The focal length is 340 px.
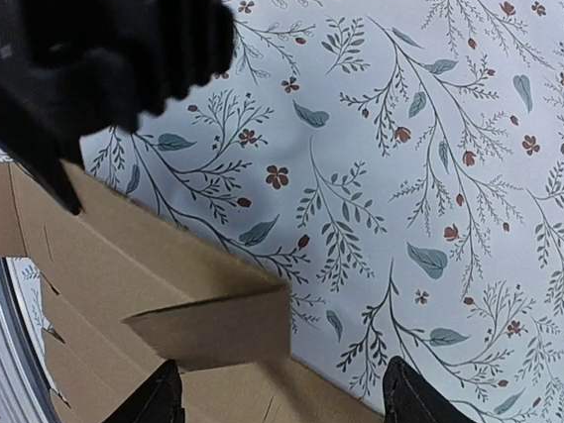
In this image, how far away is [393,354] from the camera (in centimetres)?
22.0

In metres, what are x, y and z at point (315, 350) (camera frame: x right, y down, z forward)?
(0.024, 0.099, 0.227)

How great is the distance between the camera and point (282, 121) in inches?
9.25

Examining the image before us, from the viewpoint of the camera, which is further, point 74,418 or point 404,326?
point 74,418

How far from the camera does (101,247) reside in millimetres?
142

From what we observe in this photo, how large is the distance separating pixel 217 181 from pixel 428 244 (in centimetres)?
15.6

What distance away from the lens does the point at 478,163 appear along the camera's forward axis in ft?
0.71

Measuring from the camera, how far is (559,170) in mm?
208

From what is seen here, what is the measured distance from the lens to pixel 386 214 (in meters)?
0.22

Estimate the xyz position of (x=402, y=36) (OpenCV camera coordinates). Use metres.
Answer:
(0.094, -0.135, 0.226)

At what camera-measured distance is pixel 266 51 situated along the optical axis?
238 mm

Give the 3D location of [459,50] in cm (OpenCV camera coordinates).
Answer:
(14.0, -12.6, 22.0)

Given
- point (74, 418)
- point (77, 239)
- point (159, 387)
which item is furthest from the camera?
point (74, 418)

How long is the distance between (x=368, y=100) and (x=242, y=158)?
9.9 cm

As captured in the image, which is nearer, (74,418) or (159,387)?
(159,387)

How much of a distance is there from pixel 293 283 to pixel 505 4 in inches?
11.84

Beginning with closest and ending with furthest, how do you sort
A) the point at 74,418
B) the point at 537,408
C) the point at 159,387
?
the point at 159,387
the point at 537,408
the point at 74,418

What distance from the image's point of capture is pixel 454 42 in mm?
221

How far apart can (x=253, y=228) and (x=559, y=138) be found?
25.9 centimetres

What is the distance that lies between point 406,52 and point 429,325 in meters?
0.20

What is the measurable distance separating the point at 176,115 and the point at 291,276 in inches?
5.83

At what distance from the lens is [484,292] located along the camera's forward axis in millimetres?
214
